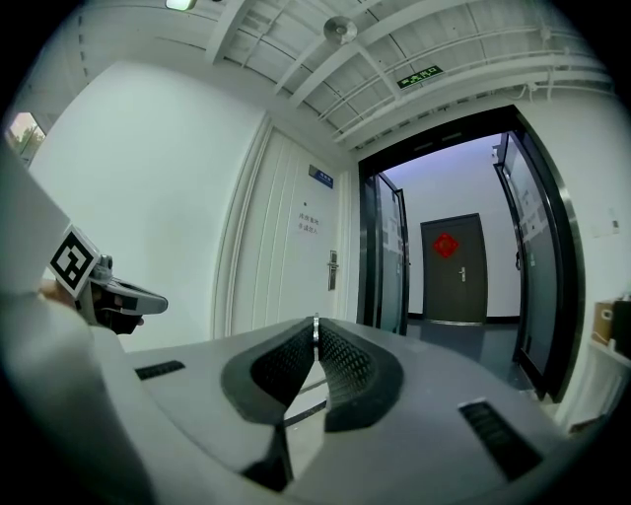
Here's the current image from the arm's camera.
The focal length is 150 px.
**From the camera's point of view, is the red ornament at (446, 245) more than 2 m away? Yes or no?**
yes

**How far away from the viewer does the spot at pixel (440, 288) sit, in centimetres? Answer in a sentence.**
From where the picture was taken, the spot at pixel (440, 288) is about 272.3 cm away.

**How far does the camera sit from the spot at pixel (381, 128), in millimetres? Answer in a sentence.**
The z-distance from the camera to the spot at pixel (381, 128) is 1291 mm.

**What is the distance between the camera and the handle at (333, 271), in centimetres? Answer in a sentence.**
In this image, the depth of the handle at (333, 271) is roughly 125.8 cm.

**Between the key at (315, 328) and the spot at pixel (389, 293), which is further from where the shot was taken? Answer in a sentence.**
Of the spot at pixel (389, 293) and the key at (315, 328), the camera is farther from the spot at pixel (389, 293).

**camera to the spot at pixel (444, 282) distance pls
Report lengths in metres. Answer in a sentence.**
Measured from the camera, the spot at pixel (444, 282) is 2.689 m away.

